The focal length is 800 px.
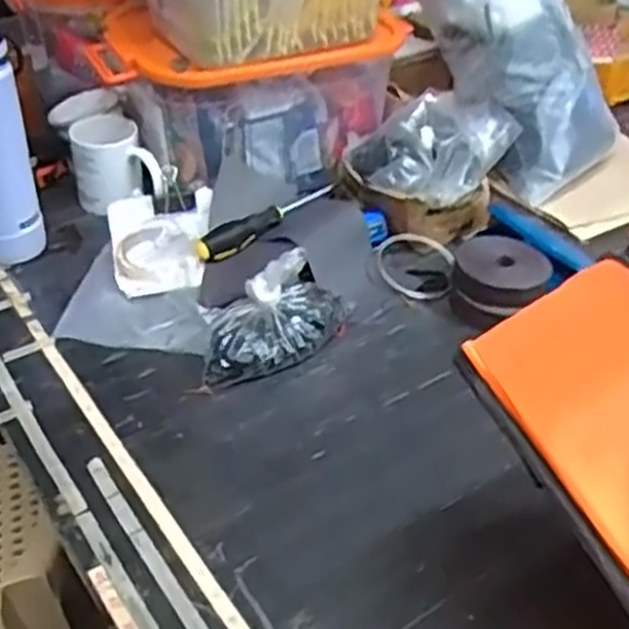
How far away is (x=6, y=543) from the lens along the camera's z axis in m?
0.992

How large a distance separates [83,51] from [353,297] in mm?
498

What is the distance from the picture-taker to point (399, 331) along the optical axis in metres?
0.827

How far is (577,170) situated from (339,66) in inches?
12.31

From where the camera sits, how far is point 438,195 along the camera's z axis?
0.884 meters

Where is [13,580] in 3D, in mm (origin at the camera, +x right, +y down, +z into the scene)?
(-359, 318, 943)

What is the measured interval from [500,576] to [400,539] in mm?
80

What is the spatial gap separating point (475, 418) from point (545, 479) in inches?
12.97

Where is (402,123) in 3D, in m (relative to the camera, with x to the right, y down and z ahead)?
(0.098, -0.214, 0.906)

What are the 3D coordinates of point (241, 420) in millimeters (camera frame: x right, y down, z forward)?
(-65, 94, 707)

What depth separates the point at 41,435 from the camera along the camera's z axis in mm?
706

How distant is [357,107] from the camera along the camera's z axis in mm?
988

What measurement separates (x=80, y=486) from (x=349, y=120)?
1.853 ft

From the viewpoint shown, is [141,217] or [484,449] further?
[141,217]

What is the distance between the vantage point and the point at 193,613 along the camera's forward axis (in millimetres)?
573

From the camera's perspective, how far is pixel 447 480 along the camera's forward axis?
672 mm

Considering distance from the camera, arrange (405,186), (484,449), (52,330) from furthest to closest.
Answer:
(405,186), (52,330), (484,449)

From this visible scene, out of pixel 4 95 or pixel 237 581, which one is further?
pixel 4 95

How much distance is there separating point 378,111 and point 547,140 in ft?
0.680

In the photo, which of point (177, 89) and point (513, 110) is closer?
point (177, 89)

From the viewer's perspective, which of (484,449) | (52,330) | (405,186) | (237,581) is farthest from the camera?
(405,186)

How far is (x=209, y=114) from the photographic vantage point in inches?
35.09

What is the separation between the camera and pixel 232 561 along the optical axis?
1.968ft
